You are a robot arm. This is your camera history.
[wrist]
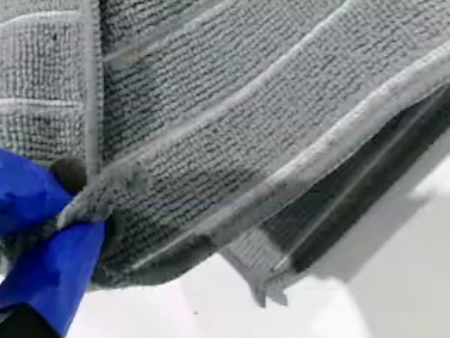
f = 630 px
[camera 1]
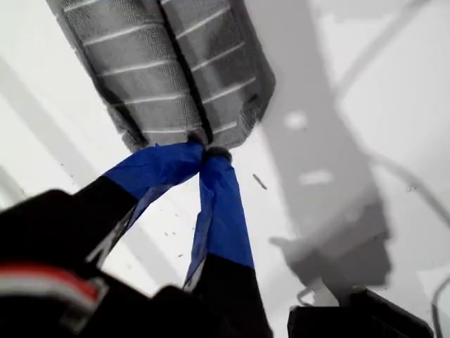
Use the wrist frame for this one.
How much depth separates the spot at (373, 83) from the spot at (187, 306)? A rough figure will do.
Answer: about 10 centimeters
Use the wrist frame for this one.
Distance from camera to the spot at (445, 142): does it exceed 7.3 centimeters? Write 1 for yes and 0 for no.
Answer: 1
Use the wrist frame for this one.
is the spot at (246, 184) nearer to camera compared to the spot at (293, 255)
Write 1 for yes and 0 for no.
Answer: 1
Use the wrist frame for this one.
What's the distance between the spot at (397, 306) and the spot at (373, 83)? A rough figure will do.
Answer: about 8 centimeters
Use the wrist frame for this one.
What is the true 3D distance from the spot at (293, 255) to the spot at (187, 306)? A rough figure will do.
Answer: about 6 centimeters
